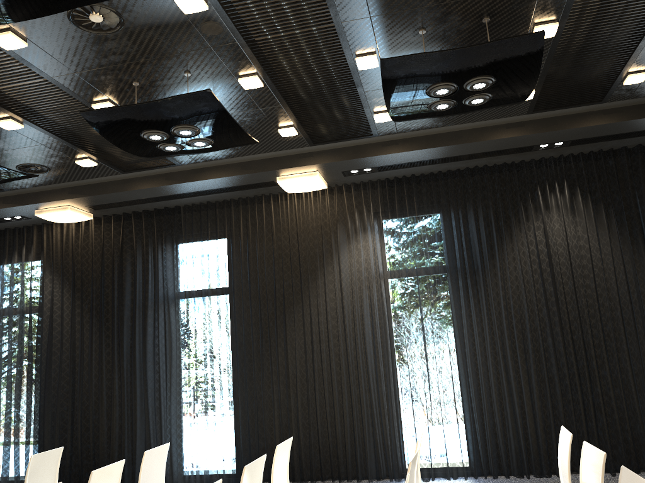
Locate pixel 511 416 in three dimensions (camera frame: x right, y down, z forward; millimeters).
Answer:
(2017, 1863, 5952)

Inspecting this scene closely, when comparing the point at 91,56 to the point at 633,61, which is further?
the point at 633,61

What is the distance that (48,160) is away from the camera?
19.4 feet

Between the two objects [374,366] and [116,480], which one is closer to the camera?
[116,480]

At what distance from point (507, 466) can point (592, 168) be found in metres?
3.41

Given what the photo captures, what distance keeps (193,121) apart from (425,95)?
176 cm

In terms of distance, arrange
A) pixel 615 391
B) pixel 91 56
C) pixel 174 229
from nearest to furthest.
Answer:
1. pixel 91 56
2. pixel 615 391
3. pixel 174 229

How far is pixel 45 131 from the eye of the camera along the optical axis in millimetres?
5206

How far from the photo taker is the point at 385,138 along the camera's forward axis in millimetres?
5986

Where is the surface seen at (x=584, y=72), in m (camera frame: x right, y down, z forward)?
(2.27, -1.47, 4.84)

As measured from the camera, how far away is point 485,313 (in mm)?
6204

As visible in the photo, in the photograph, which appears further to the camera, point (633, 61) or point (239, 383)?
point (239, 383)

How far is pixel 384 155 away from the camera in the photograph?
6055 millimetres

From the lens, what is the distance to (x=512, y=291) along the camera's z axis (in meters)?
6.20

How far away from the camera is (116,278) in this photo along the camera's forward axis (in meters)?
7.30

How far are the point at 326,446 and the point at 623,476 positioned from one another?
4372mm

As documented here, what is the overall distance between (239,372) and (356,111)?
3.39m

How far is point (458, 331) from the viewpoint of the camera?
6224 mm

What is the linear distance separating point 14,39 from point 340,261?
4049 mm

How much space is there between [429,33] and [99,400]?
19.1 ft

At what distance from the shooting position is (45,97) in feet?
15.4

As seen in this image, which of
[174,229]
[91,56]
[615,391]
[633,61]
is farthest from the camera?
[174,229]

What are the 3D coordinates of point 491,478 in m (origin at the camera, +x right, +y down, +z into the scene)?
(1.83, 2.57, 6.05)
